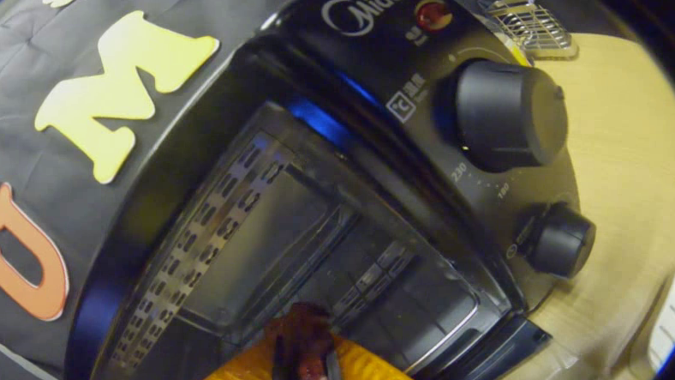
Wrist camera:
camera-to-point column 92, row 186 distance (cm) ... 34.7
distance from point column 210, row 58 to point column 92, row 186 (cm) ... 33.9
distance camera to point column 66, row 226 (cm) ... 32.5
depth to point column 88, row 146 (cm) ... 33.7
